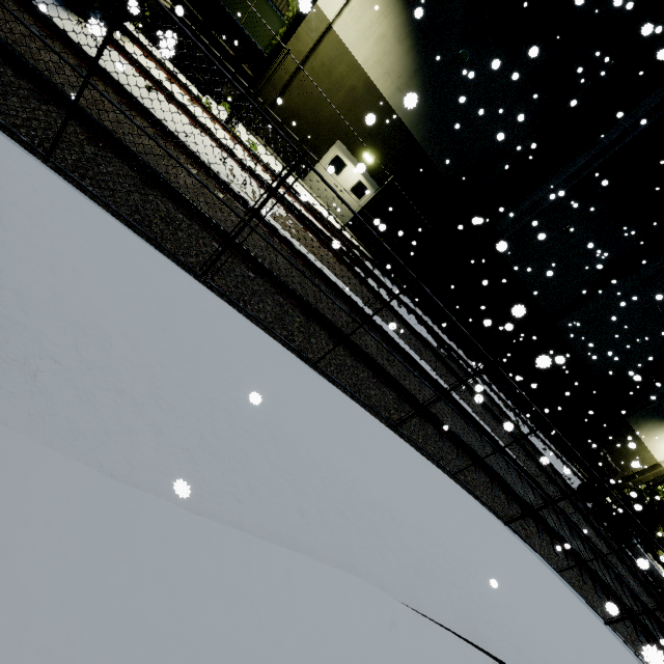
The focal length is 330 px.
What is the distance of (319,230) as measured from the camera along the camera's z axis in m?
10.6

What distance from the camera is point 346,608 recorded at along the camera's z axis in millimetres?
2779

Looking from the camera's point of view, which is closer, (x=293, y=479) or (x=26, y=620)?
(x=26, y=620)

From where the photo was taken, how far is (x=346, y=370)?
19.5 feet

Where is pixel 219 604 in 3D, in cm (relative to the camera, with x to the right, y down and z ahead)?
(-72, 175, 213)

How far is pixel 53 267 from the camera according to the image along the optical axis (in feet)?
9.81

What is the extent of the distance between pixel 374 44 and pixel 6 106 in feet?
47.6

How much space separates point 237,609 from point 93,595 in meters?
0.89

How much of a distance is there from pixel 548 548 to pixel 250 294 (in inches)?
365

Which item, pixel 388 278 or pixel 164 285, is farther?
pixel 388 278

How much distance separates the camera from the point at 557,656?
524 centimetres

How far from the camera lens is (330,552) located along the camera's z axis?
3.43 meters

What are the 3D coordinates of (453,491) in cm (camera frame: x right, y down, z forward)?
(232, 304, 633)

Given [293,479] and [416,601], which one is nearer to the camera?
[293,479]

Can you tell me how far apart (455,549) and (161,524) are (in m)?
4.57

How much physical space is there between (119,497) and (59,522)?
0.32 meters

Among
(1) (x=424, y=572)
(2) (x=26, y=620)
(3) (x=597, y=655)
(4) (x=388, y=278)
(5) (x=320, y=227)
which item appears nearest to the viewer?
(2) (x=26, y=620)

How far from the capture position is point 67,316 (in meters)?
2.78

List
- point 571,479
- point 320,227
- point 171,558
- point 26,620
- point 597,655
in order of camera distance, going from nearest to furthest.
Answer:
point 26,620, point 171,558, point 597,655, point 320,227, point 571,479

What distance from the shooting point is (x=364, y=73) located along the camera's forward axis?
13930mm

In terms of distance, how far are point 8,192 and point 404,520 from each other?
18.7ft

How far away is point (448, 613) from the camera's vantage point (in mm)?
4223

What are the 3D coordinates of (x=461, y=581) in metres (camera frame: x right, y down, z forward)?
(1.81, 3.49, 4.64)
